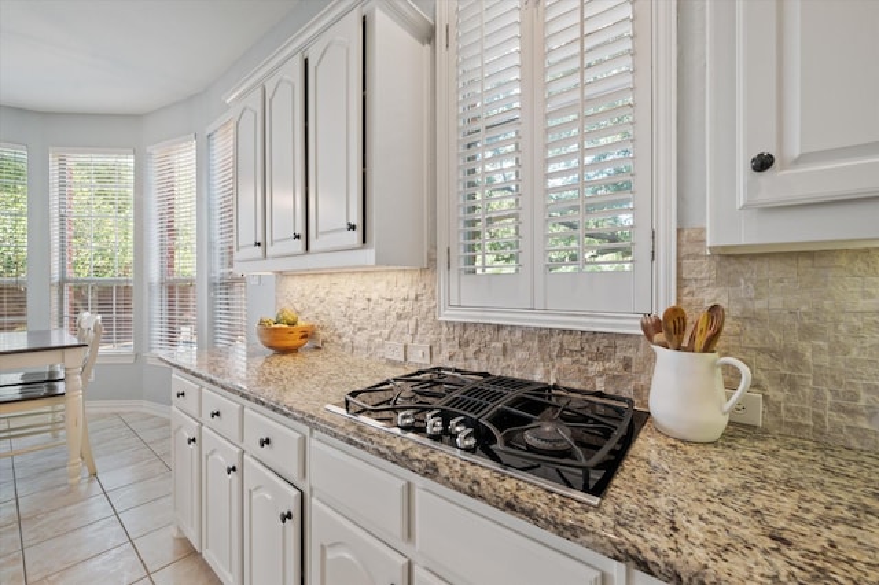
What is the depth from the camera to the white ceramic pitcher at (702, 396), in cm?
86.9
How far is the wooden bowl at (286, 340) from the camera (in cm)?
196.4
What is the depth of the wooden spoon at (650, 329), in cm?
98.9
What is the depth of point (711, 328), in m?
0.889
